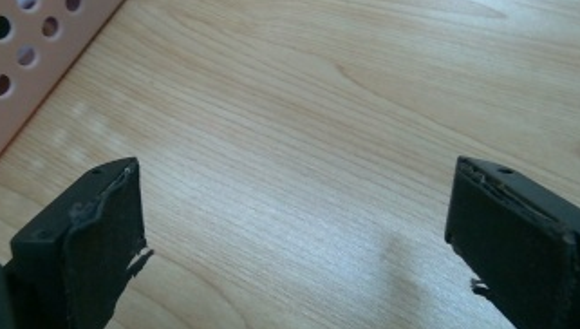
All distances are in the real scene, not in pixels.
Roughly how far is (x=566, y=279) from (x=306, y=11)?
0.481 feet

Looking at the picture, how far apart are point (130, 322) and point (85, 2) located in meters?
0.131

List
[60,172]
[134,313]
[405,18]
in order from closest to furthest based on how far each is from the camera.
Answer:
1. [134,313]
2. [60,172]
3. [405,18]

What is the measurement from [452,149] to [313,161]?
5.1cm

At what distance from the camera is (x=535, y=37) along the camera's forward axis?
167 millimetres

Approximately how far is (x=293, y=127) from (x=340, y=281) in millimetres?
60

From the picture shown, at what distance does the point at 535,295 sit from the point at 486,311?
6.1 cm

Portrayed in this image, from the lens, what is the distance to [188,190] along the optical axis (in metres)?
0.146

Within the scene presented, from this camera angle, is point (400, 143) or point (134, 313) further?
point (400, 143)

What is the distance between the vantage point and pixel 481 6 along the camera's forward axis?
175mm

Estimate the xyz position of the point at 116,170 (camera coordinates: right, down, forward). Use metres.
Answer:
(-0.038, 0.001, 0.084)

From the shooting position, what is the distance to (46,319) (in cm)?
6.2

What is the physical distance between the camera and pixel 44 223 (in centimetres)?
6.4

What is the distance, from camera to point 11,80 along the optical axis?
14.2cm

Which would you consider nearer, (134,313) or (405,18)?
(134,313)

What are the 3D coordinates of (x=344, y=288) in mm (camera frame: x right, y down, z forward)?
(17, 40, 131)

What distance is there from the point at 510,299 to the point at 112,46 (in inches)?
6.90

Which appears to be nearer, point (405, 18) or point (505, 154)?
point (505, 154)

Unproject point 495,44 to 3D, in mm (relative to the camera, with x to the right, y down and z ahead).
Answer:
(85, -50, 167)

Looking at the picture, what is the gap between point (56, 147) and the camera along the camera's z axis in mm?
154

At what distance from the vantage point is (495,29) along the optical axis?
170 millimetres

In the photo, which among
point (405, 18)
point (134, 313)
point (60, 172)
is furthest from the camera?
point (405, 18)

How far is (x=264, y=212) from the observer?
14.2cm
